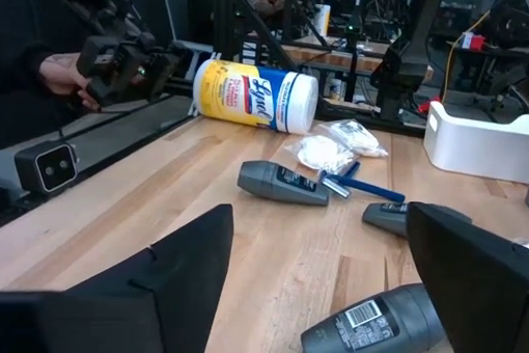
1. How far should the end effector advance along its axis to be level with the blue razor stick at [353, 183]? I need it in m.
0.317 m in the pointing direction.
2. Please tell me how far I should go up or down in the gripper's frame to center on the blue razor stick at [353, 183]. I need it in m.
It's 0.128 m down in the gripper's frame.
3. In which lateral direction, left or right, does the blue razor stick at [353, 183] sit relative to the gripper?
Right, judging by the image.
